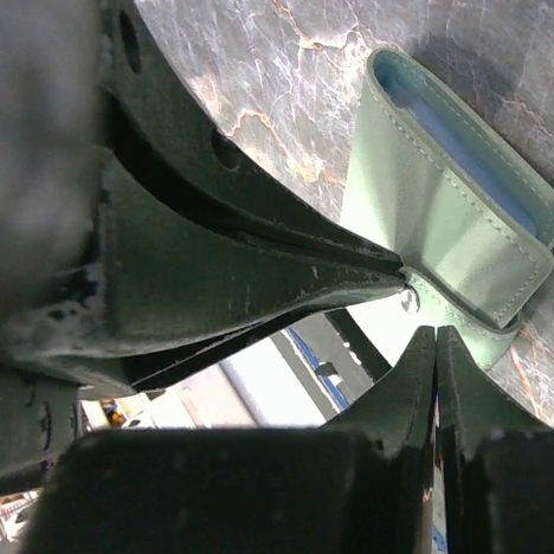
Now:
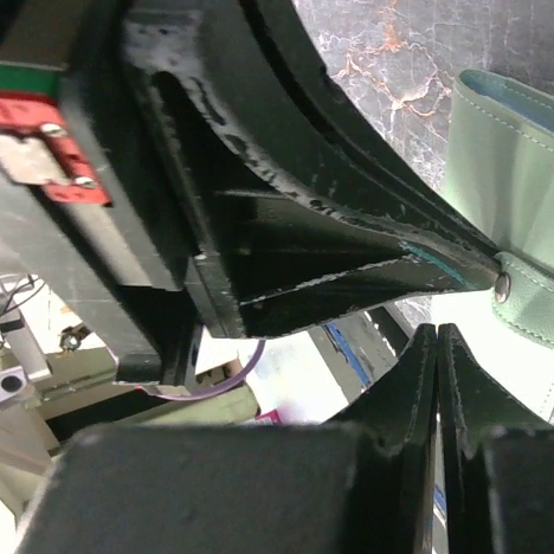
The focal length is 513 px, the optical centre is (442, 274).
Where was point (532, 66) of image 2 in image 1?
[477, 68]
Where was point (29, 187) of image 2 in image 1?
out of view
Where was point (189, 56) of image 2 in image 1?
[67, 333]
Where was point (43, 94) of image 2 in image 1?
out of view
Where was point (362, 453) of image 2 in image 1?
on the gripper
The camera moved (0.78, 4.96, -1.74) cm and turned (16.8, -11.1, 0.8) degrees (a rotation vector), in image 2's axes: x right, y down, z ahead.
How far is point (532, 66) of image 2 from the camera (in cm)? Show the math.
Same point in image 1: (477, 68)
Lens distortion: small
Corrected for the turn = (477, 68) rotated by (-16.8, 11.1, -0.8) degrees = (572, 224)
Parallax in y = 224 - 66 = 158 px
Pixels from centre = 224 - 274 = -50 px
Depth = (focal length * move down - pixels from centre * move ahead) / parallax = (513 * 4.96 - (-50) * (-1.74)) / 158 = (2544.48 - 87) / 158 = 2457.48 / 158 = 15.6 cm
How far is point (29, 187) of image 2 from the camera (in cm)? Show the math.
Same point in image 1: out of view, so can't triangulate
Depth: about 7.0 cm
